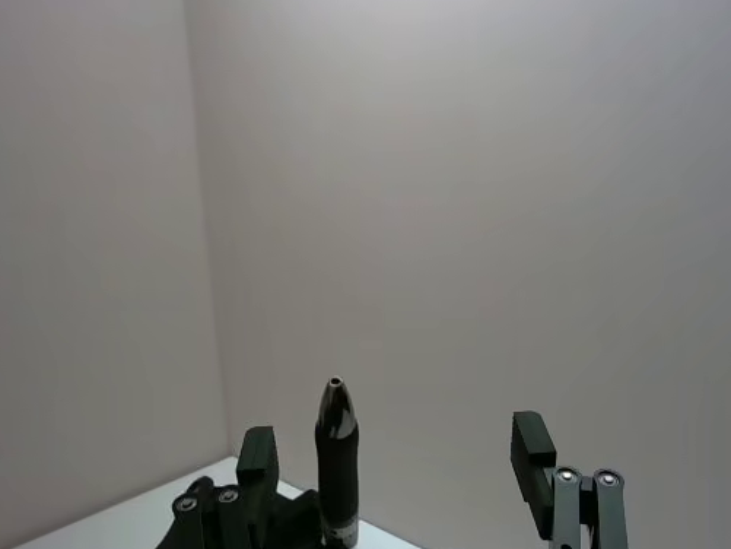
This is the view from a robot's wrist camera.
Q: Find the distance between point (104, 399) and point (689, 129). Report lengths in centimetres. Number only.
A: 81.4
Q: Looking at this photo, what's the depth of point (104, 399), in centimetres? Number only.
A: 85.1
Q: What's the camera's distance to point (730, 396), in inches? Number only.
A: 17.7
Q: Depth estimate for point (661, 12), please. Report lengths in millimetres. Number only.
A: 444
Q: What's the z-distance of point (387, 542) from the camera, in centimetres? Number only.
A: 72.6
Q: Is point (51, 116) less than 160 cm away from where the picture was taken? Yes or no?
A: yes
